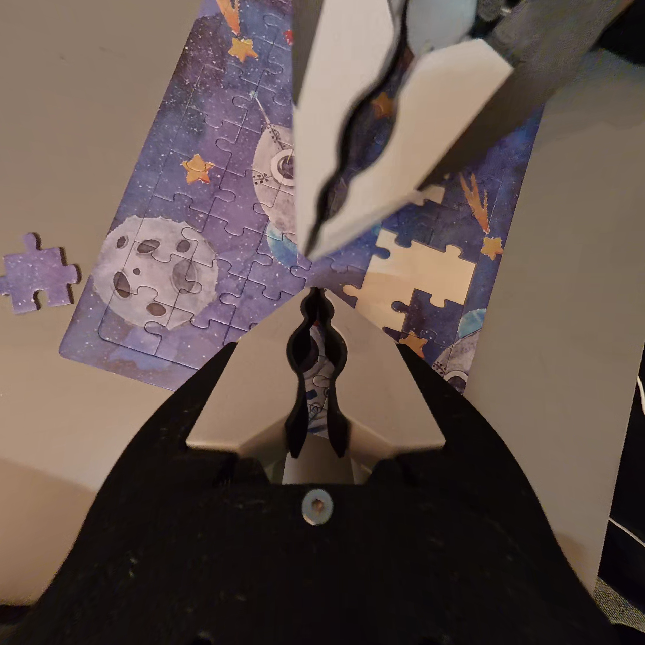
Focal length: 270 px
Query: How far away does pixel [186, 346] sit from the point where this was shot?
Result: 14.5 centimetres
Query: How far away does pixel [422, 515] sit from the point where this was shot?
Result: 4.9 centimetres
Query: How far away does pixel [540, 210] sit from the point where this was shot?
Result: 16.9 centimetres
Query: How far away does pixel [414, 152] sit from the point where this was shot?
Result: 10.0 centimetres
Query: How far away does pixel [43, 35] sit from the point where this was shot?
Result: 14.5 centimetres
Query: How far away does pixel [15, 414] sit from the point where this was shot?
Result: 13.5 centimetres
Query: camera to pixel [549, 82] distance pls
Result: 8.0 centimetres
